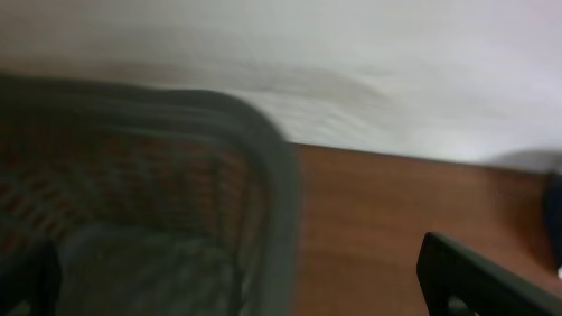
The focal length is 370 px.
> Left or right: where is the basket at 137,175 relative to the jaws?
left
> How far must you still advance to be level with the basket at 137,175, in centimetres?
21.5 cm
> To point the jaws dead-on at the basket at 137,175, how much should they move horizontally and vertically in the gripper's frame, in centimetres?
left by 9.8 cm, down by 12.0 cm
